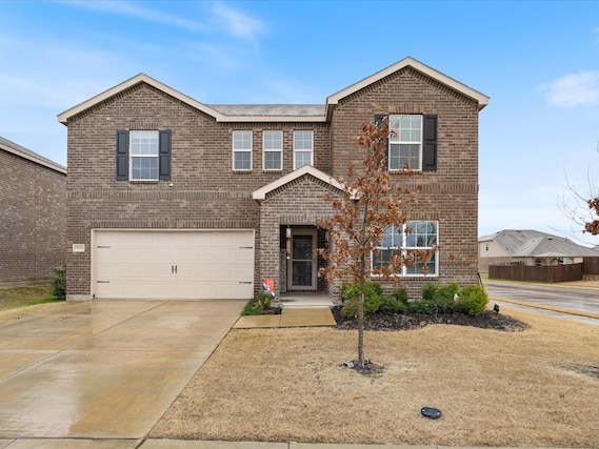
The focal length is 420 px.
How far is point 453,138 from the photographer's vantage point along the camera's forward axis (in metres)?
13.0

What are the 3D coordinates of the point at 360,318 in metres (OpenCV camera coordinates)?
(0.97, 1.48, 6.72)

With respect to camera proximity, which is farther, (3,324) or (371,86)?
(371,86)

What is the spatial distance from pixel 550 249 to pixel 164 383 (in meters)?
46.4

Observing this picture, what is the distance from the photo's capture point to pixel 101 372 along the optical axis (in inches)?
255

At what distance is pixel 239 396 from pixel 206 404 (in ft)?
1.46

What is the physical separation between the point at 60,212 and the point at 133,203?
914cm

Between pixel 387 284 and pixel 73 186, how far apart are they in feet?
36.3

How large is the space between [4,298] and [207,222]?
27.6ft

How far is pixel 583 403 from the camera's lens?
5274 millimetres

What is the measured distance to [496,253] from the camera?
50545 mm

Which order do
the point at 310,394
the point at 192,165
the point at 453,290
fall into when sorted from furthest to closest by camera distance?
the point at 192,165 > the point at 453,290 > the point at 310,394

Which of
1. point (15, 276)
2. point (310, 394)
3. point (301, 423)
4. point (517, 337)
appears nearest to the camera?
point (301, 423)

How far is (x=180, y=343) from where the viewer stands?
27.3ft

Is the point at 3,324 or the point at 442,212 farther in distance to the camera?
the point at 442,212

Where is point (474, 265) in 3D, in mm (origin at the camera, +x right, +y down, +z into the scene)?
(5240, 1230, 12762)

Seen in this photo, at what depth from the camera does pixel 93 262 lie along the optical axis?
1462 cm

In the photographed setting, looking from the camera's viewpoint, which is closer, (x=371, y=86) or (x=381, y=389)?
(x=381, y=389)

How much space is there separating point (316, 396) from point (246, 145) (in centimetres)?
1091

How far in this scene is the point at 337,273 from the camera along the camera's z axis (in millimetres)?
7094

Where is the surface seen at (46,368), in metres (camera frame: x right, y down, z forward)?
(-4.02, 2.29, 6.70)

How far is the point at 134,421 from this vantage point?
15.3 ft

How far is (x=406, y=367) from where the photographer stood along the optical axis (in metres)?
6.71
